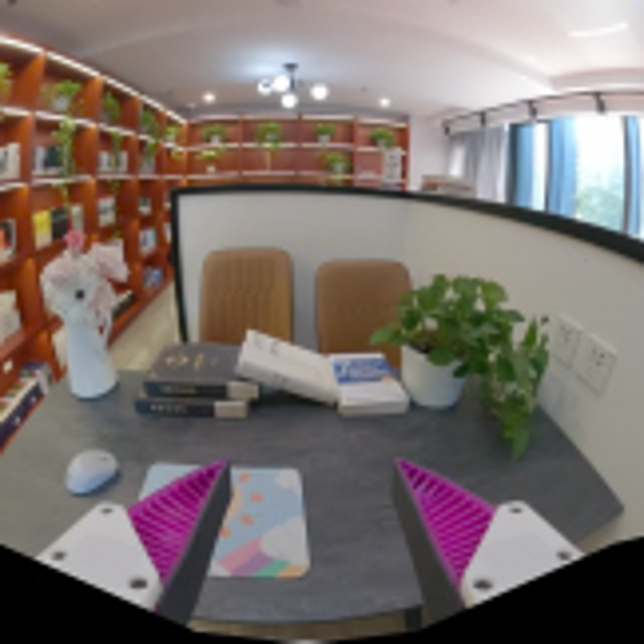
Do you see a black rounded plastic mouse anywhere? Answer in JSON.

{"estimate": false}

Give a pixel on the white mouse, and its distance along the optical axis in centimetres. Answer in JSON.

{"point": [93, 471], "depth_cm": 43}

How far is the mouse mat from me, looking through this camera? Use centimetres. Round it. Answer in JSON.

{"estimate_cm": 42}

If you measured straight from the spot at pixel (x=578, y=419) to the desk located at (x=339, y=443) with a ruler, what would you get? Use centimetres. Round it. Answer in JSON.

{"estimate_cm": 51}

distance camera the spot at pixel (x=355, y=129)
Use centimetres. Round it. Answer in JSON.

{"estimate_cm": 425}

